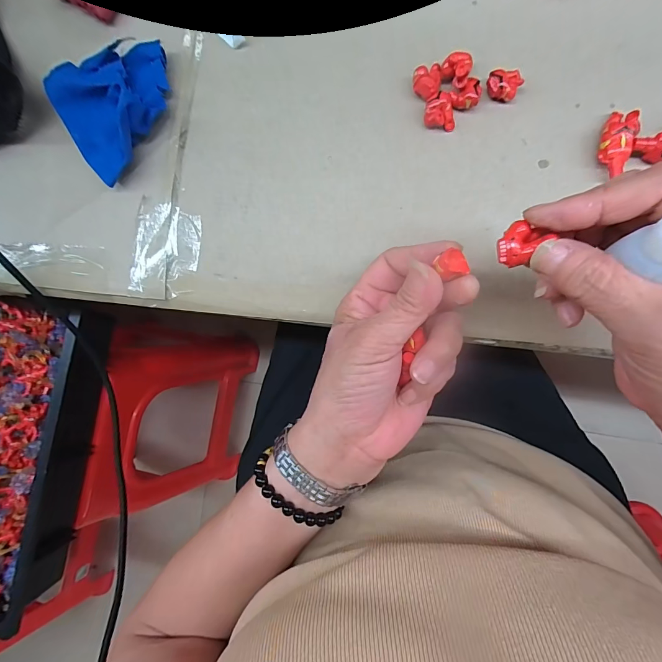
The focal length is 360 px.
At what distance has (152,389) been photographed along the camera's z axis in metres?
0.68

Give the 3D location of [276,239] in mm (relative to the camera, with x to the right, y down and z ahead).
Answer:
(-40, -66, 261)

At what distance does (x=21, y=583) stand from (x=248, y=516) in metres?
0.47

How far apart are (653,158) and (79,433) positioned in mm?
679

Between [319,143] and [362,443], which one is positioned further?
[319,143]

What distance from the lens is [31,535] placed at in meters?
0.46

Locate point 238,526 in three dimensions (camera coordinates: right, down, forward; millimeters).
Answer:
(-60, 127, 235)

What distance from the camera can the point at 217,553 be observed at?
24.0 cm

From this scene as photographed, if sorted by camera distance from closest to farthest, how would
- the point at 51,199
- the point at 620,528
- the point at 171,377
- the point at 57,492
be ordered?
the point at 620,528 < the point at 51,199 < the point at 57,492 < the point at 171,377

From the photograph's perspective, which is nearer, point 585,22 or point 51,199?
point 585,22

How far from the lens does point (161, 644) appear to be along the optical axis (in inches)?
9.04

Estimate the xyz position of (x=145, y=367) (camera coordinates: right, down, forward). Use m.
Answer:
(-0.338, 0.066, 0.659)

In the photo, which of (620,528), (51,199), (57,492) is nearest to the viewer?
(620,528)

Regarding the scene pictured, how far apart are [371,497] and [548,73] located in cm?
31.3

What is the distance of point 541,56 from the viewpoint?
0.24m

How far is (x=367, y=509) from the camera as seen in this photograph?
0.850ft

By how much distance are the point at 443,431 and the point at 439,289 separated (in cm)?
17.9

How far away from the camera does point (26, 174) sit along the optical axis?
0.31 metres

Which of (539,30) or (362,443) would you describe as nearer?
(362,443)

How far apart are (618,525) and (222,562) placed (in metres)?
0.28

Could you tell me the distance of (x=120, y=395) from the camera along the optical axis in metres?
0.59

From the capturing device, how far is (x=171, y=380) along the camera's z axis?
2.394ft

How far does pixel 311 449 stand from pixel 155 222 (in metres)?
0.21
